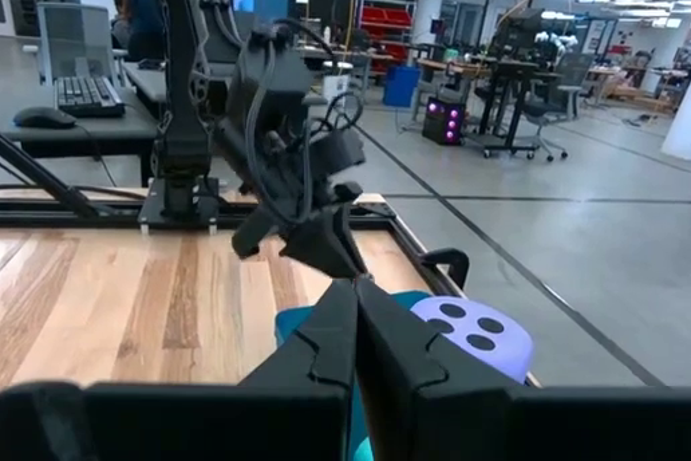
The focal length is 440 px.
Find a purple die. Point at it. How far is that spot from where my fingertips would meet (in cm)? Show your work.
Where the fingertips would meet: at (353, 295), depth ≈ 10.9 cm
Purple die: at (488, 334), depth ≈ 27.8 cm
Ahead = object depth − fingertip depth = 27.8 − 10.9 = 16.9 cm
Right of the fingertips ≈ 10.3 cm
Down from the fingertips ≈ 5.4 cm
Straight-line distance = √(ahead² + right² + down²) = √(16.9² + 10.3² + 5.4²) = 20.5 cm
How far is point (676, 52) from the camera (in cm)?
506.7
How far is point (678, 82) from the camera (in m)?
5.138
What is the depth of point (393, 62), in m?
5.568
